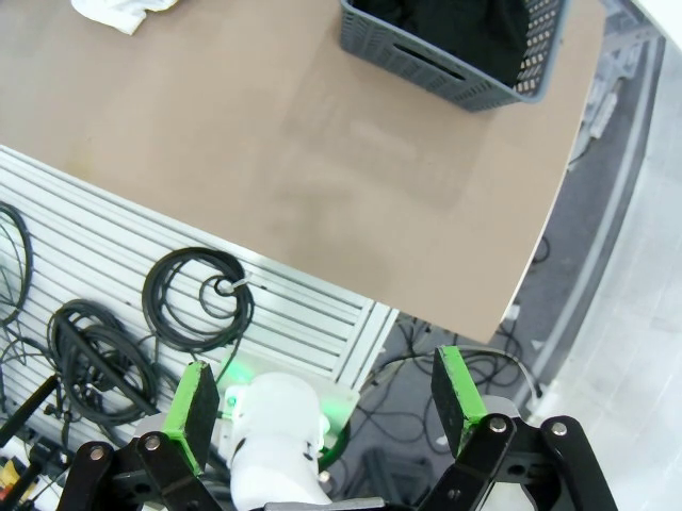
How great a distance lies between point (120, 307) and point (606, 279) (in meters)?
1.739

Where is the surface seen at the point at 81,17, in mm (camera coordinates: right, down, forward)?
(-353, -337, 360)

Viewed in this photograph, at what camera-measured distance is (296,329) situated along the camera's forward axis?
618mm

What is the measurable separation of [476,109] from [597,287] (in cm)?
143.9

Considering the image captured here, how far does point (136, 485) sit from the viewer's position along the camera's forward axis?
8.7 centimetres

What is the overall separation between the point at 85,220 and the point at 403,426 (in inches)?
56.74

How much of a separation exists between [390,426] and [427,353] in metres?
0.360

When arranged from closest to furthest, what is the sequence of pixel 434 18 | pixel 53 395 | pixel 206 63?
pixel 434 18 → pixel 206 63 → pixel 53 395

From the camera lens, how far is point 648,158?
135.4 cm

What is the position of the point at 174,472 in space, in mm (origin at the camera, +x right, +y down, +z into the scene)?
(-41, 51, 80)

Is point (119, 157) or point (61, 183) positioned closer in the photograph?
point (119, 157)

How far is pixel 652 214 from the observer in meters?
1.259

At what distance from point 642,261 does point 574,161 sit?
51.4 centimetres

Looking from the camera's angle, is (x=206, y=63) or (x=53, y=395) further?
(x=53, y=395)

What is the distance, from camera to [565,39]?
17.06 inches

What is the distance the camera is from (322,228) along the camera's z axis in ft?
1.480

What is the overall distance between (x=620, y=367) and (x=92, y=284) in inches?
64.60

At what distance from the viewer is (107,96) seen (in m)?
0.391

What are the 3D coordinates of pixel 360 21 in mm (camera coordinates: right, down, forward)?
(18, -226, 311)

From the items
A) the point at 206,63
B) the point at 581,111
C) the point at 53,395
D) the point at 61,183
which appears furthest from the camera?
the point at 53,395

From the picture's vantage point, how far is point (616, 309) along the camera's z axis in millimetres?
1305

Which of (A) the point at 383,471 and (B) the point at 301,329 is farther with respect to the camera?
(A) the point at 383,471

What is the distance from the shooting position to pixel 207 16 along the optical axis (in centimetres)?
38.6
